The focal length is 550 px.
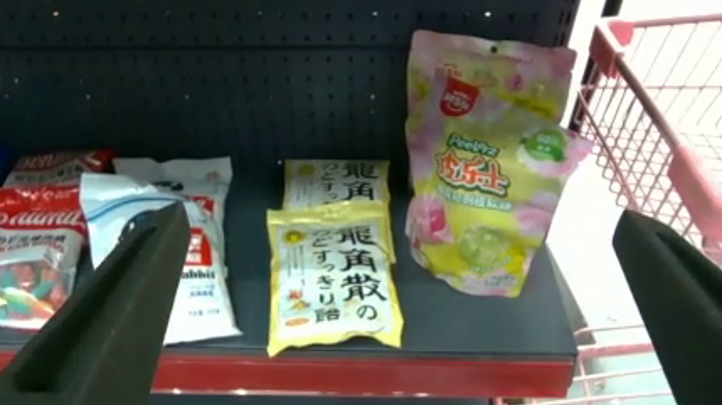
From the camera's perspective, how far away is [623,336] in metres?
0.999

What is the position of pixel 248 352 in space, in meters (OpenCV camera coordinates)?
(-0.104, 0.138, 0.498)

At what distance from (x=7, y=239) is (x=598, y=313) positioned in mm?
986

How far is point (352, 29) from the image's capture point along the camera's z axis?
604 mm

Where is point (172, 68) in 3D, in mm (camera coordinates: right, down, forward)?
(-212, -149, 633)

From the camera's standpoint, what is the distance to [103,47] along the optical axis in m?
0.620

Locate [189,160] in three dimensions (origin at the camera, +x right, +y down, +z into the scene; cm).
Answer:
(-21.0, -5.0, 68.0)

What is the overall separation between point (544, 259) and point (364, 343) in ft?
0.757

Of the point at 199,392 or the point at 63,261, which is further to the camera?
the point at 63,261

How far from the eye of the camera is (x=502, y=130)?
0.501 meters

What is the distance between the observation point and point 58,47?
0.620m

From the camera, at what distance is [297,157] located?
27.61 inches

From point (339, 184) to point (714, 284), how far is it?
1.859 feet

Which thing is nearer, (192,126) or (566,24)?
(566,24)

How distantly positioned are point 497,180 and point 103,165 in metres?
0.470

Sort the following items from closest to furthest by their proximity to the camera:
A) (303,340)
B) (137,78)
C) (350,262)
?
(303,340) → (350,262) → (137,78)

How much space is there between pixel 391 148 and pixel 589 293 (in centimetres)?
64.3

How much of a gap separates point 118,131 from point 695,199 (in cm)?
61.4

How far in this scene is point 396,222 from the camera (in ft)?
2.078

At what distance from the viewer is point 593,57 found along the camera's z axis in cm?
55.7

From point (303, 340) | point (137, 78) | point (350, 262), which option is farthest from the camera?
point (137, 78)

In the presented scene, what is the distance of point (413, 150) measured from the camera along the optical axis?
54.8 cm

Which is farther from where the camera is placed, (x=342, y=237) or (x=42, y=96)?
(x=42, y=96)
